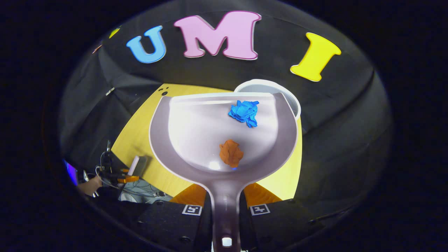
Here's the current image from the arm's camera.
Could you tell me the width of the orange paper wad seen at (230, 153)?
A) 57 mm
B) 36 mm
B) 36 mm
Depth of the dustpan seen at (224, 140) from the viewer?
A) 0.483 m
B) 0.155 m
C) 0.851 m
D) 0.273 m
B) 0.155 m
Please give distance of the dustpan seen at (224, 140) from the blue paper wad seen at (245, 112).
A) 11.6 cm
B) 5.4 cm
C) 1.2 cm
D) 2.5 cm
B) 5.4 cm
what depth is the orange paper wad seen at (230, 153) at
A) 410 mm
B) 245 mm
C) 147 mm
C) 147 mm
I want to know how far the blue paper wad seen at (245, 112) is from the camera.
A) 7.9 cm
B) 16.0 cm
B) 16.0 cm
